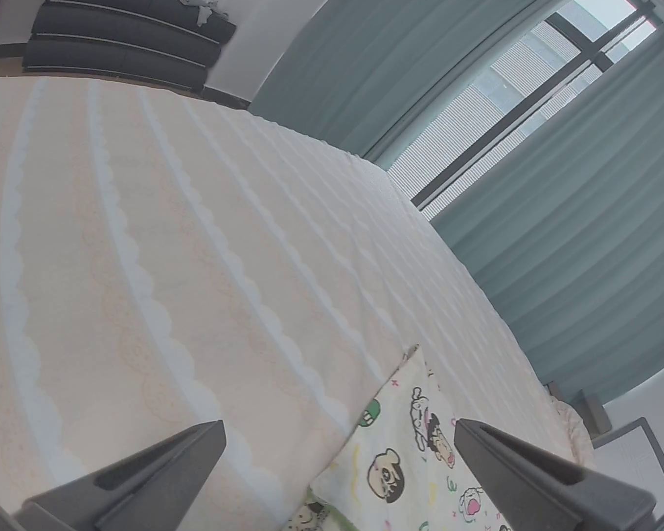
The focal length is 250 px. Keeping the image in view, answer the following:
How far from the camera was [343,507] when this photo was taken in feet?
0.360

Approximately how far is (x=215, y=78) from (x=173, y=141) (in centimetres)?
202.3

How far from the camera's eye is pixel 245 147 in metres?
0.381

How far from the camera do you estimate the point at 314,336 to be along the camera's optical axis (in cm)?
21.2

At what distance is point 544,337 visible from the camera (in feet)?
3.963

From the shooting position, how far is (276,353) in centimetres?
17.5

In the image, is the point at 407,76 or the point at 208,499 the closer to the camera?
the point at 208,499

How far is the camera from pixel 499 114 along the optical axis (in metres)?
1.234

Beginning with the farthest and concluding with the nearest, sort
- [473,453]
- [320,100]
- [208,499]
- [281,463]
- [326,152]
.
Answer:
[320,100], [326,152], [281,463], [208,499], [473,453]

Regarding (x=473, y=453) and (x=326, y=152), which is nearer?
(x=473, y=453)

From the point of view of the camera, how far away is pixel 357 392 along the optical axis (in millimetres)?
198

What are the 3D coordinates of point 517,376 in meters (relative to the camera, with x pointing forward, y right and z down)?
(0.656, 0.604, 0.340)

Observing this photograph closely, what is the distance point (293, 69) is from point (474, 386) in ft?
7.210

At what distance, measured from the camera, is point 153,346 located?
4.81 inches

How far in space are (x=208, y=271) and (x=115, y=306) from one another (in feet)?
0.241

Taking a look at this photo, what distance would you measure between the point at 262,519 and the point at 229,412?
0.063m

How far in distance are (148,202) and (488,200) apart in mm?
1534

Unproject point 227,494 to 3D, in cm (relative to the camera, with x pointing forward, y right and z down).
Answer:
(9.2, -5.4, 11.3)

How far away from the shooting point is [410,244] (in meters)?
0.640

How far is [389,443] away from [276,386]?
103 millimetres

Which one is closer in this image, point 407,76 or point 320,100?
point 407,76

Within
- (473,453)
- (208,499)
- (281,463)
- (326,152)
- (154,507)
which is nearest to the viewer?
(154,507)

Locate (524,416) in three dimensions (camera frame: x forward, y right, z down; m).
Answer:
(0.476, 0.493, 0.369)
